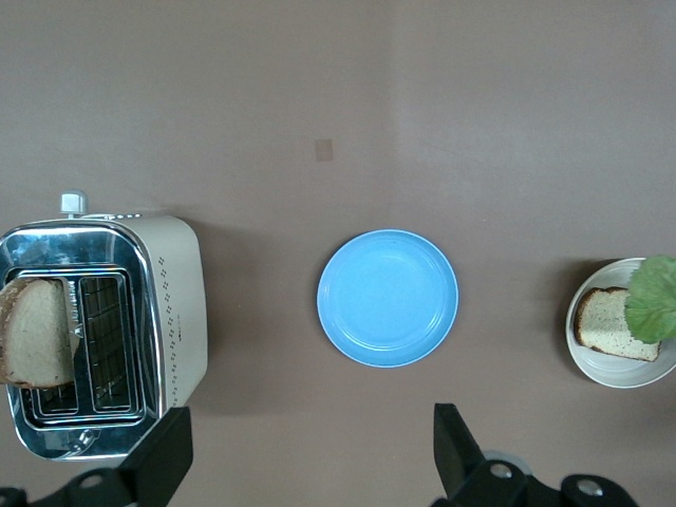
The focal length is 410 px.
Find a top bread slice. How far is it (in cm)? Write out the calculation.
Pixel: (36, 354)
Endpoints: (38, 279), (38, 387)
Size in the image = 387 - 279 = 108 px
Real size ~ 10.1 cm
Depth = focal length * real size / size in the image = 410 * 10.1 / 108 = 38.3 cm
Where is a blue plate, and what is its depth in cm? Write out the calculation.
Pixel: (388, 285)
Endpoints: (317, 298), (457, 298)
Size in the image = 457 - 317 = 140 px
Real size ~ 19.9 cm
Depth = focal length * real size / size in the image = 410 * 19.9 / 140 = 58.3 cm
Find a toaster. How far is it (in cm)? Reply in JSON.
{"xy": [128, 269], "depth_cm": 39.5}
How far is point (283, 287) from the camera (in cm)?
58.9
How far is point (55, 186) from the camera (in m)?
0.555
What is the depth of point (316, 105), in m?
0.555
